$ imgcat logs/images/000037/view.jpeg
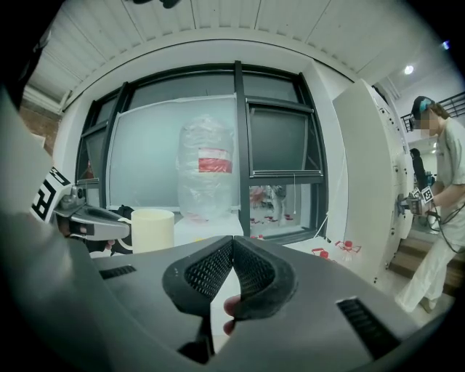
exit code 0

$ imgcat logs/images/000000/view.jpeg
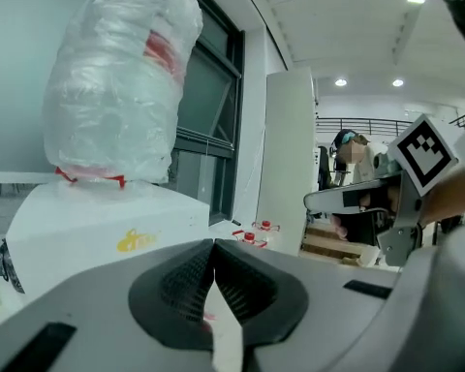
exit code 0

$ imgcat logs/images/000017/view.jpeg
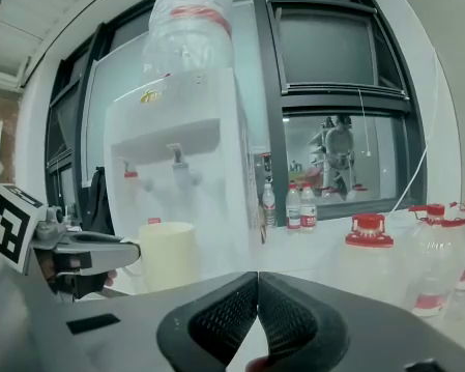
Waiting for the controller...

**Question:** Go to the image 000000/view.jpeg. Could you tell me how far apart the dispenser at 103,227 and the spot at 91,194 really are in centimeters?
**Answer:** 8.4 cm.

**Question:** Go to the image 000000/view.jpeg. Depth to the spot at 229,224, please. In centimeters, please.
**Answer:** 142.6 cm.

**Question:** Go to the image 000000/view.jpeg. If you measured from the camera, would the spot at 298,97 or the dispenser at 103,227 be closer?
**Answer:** The dispenser at 103,227.

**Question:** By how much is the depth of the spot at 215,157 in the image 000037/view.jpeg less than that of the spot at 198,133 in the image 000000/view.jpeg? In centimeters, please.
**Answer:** 55.3 cm.

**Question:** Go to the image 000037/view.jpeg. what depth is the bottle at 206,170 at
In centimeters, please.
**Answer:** 41.5 cm.

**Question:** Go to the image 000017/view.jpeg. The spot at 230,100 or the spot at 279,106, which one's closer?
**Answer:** The spot at 230,100.

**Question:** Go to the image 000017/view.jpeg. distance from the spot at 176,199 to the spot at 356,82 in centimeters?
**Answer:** 133.3 cm.

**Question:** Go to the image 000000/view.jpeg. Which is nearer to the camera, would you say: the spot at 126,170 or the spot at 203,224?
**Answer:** The spot at 126,170.

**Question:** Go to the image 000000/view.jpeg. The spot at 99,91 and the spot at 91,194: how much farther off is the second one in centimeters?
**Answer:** 5.5 cm.

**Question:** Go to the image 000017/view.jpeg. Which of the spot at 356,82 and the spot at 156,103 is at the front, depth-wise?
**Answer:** The spot at 156,103.

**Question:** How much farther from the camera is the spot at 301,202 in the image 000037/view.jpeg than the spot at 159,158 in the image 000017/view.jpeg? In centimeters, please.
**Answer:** 112.6 cm.

